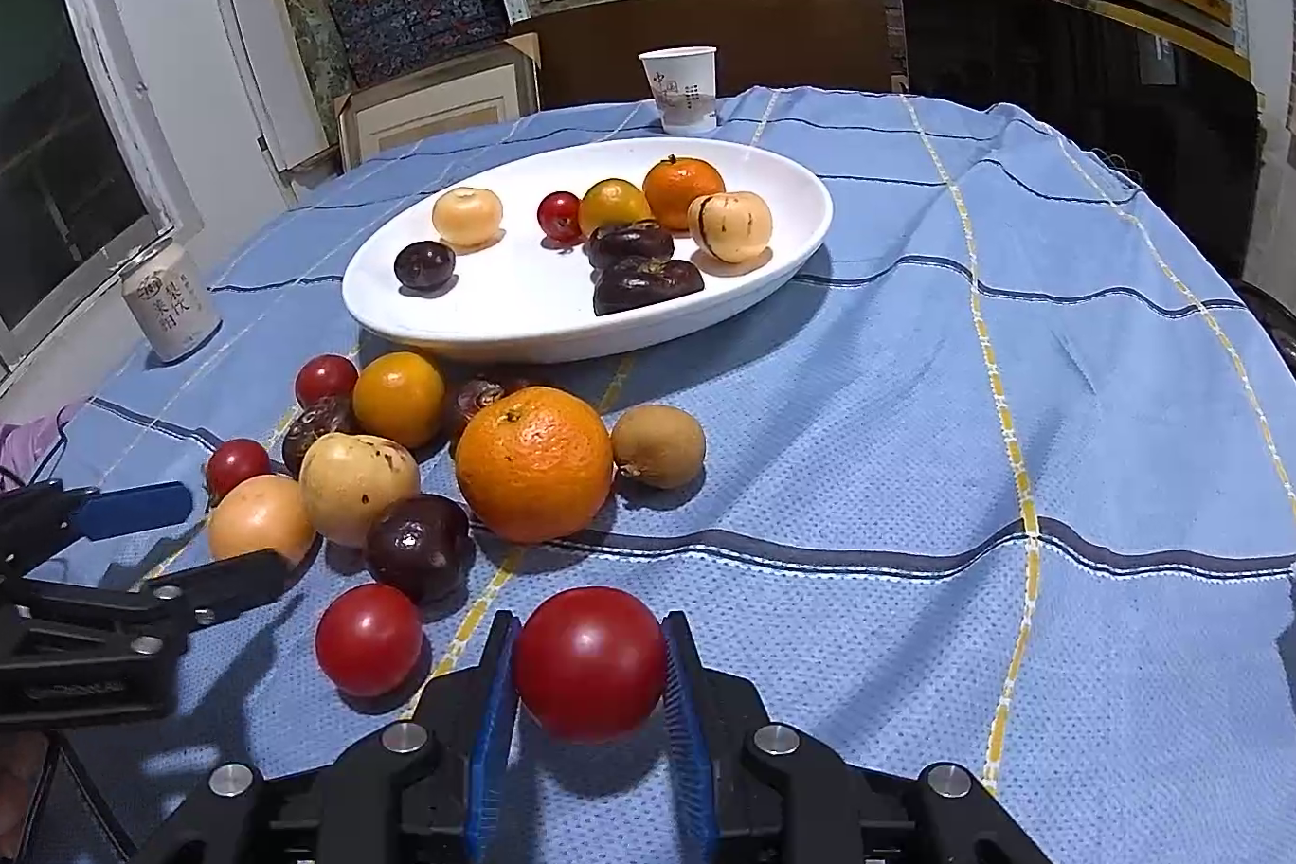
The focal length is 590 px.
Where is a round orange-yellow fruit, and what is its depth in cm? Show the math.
Position in the image: (537, 454)
Edge pixels: (465, 498), (607, 433)
Span in the image = √((607 - 465)² + (498 - 433)²) = 156 px
Actual span ≈ 4.5 cm
Distance = focal length · actual span / span in the image = 590 · 4.5 / 156 = 17.0 cm
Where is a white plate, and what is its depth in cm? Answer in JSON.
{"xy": [521, 299], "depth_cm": 27.5}
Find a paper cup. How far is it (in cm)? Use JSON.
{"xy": [679, 73], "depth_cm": 43.1}
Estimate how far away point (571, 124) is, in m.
0.575
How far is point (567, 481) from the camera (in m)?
0.158
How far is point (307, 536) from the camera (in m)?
0.190
